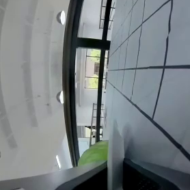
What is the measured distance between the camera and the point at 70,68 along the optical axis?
25.55 inches

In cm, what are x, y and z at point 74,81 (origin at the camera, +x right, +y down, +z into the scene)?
(-13.4, -8.6, 68.0)

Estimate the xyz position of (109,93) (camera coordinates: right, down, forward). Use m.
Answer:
(0.055, -0.004, 0.410)

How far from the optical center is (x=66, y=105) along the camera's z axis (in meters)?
0.698

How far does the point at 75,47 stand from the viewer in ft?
2.050

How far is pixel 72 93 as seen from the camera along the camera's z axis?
0.692 m

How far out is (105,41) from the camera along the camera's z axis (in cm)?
61.5

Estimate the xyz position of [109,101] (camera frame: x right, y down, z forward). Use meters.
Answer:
(0.054, 0.024, 0.383)

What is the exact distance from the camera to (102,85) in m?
0.702

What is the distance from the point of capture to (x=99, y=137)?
766 mm

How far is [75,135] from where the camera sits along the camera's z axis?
0.763 m

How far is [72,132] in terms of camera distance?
743 millimetres
